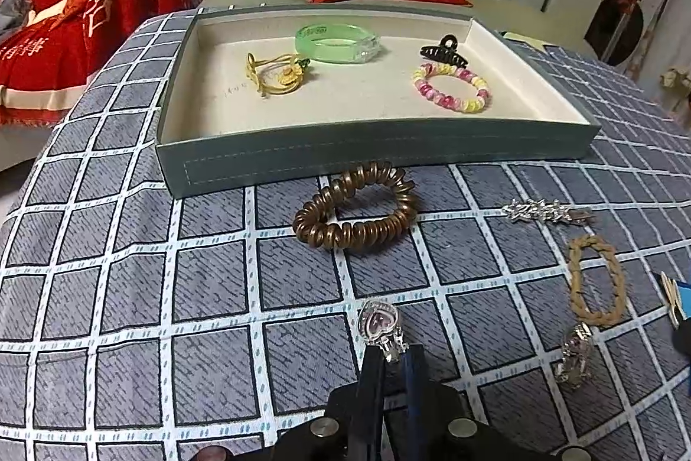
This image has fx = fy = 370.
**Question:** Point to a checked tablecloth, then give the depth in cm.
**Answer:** (97, 272), 13.0 cm

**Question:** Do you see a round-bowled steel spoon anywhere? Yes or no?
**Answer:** no

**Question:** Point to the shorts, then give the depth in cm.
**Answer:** not in the image

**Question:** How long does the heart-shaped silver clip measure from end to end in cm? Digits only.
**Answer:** 2.5

